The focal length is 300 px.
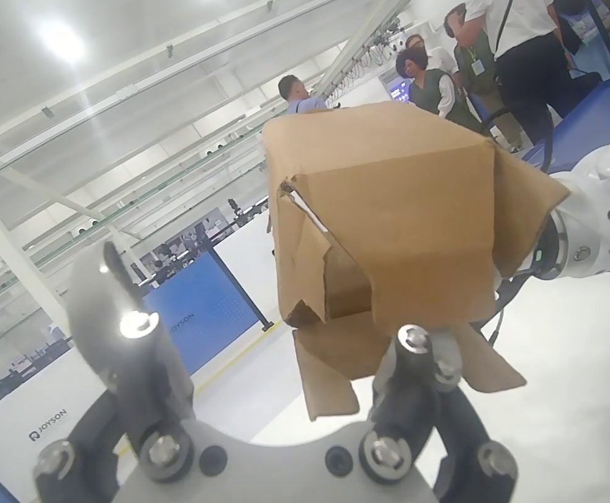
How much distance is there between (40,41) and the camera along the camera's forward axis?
8.876 ft

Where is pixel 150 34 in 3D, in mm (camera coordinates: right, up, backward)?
(-1990, 2818, -3590)

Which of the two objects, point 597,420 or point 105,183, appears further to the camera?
point 105,183

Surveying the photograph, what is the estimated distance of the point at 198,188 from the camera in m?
5.466

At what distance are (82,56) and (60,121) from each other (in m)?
0.928

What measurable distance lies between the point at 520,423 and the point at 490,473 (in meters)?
0.426

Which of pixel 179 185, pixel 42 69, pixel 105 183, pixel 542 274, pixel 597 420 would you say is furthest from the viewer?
pixel 179 185

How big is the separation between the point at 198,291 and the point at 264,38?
463.3 centimetres

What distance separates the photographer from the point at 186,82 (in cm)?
463.1

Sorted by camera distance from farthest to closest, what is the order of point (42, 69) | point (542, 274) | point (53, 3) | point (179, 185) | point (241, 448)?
point (179, 185) > point (42, 69) > point (53, 3) > point (542, 274) > point (241, 448)

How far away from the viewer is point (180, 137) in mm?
5255

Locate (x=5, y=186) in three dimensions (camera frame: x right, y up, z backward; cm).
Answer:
(-400.7, 88.0, -348.5)

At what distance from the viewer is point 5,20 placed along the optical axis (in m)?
2.336

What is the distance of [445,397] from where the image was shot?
8.3cm

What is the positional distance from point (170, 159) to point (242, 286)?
11.051 ft

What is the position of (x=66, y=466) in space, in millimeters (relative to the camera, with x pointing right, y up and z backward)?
(-55, -50, -60)

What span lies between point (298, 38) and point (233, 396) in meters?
5.910

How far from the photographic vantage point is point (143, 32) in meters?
3.498

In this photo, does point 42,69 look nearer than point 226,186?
Yes

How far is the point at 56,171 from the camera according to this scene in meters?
4.007

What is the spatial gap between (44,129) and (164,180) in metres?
2.000

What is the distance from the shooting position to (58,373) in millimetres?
2579
